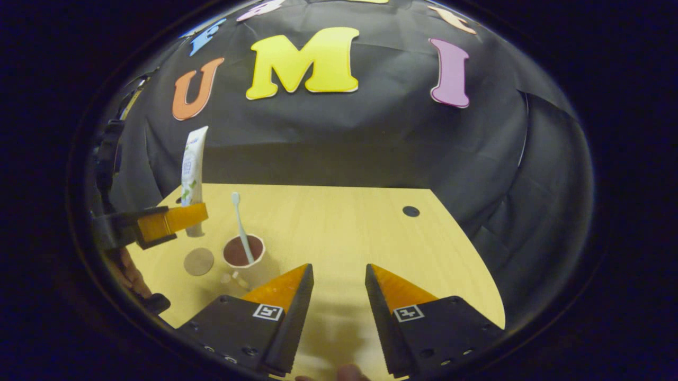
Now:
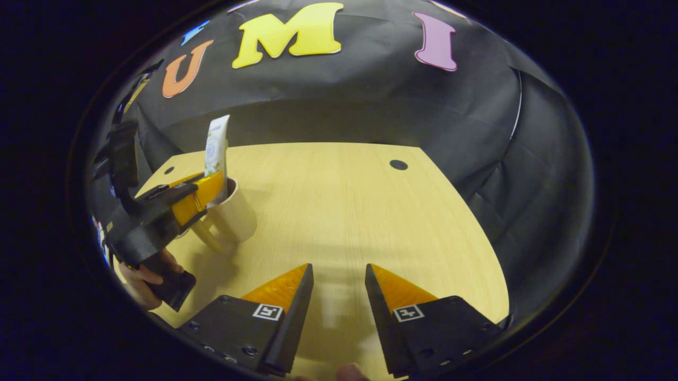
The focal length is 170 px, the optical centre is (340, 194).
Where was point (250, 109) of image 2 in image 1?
[267, 149]
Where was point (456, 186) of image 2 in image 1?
[462, 224]
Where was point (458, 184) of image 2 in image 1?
[464, 223]
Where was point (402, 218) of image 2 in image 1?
[415, 265]
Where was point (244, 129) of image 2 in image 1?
[260, 169]
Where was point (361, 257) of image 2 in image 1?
hidden
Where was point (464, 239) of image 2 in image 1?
[470, 279]
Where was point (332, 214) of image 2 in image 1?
[352, 264]
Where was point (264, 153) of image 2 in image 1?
[280, 194]
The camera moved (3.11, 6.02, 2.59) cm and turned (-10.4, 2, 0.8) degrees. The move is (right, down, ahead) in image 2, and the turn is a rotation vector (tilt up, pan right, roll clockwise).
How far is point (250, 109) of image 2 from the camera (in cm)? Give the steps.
In image 1: (267, 149)
Lens distortion: too large to triangulate
Estimated depth ≈ 44.4 cm
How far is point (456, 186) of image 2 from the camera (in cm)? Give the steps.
In image 1: (462, 224)
Lens distortion: too large to triangulate
Estimated depth ≈ 65.8 cm
